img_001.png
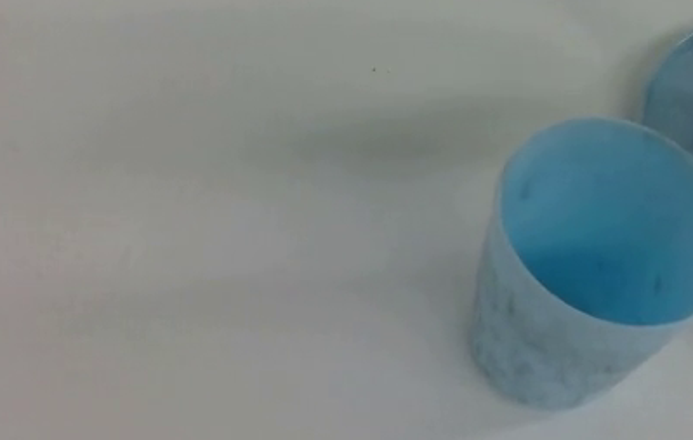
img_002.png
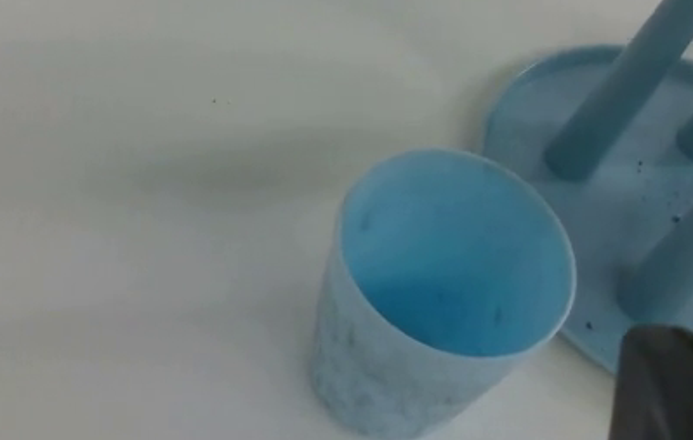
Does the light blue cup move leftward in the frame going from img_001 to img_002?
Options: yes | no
yes
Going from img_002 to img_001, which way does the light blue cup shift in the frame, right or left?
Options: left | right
right
